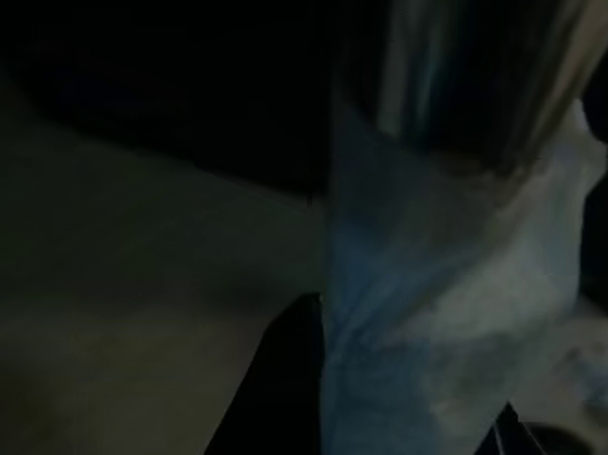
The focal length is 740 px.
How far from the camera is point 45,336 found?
0.90 m

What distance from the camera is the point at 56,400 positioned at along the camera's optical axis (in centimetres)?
85.6

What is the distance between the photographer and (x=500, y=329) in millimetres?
55

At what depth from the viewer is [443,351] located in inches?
2.15

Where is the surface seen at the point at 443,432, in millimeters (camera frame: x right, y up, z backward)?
(11, -17, -58)

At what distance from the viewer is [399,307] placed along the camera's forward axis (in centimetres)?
5.5

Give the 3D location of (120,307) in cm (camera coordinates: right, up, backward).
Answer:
(-23.1, -10.1, -91.9)

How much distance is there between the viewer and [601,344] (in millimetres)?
859

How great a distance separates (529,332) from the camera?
5.6 centimetres

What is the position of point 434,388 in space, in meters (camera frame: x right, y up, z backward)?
(0.010, -0.012, -0.056)

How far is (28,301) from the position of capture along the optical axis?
932mm

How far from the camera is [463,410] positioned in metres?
0.06

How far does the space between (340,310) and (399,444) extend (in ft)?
0.04

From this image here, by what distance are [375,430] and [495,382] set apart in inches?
0.40
